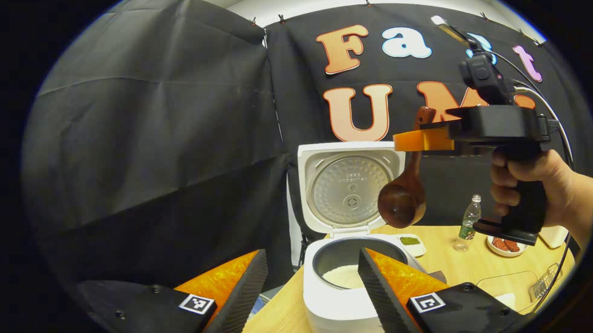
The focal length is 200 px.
the spot at (x=275, y=30) ↔ the spot at (x=386, y=269) distance (mm)	1398
range to the spot at (x=351, y=168) (mm)	412
front-most of the spot at (x=447, y=101), the spot at (x=386, y=269)	spot at (x=386, y=269)
depth reading for the spot at (x=352, y=230) (mm)	461
the spot at (x=447, y=101)–the spot at (x=426, y=252) distance (mm)	699
